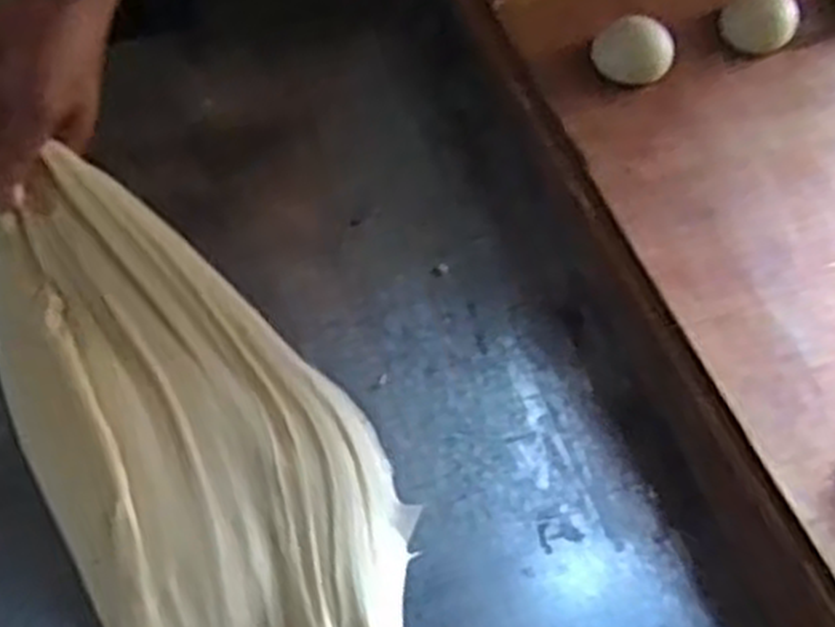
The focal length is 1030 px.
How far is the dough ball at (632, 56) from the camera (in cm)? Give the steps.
Endpoints: (589, 51), (675, 51)
Actual size ≈ 5.3 cm
Size in pixels = 675 - 589 = 86 px
Depth = focal length * actual size / size in pixels = 1030 * 5.3 / 86 = 63.5 cm
